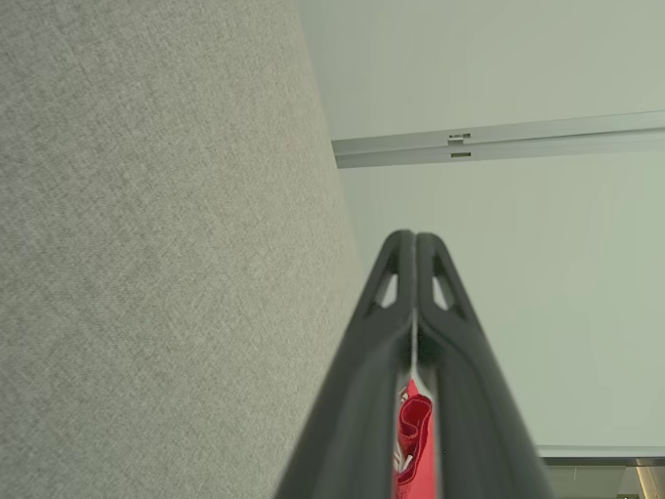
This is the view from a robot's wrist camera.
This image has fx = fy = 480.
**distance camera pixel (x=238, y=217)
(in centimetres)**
26.9 cm.

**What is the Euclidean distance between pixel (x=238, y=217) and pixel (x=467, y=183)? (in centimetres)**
63.7 cm.

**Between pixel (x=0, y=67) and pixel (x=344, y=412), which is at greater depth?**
Pixel (x=0, y=67).

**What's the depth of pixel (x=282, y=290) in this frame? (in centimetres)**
32.1 cm.

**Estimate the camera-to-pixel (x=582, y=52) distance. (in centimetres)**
63.8 cm.

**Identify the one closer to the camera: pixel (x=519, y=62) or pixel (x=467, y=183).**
Pixel (x=519, y=62).

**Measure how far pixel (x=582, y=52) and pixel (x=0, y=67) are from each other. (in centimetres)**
71.2 cm.

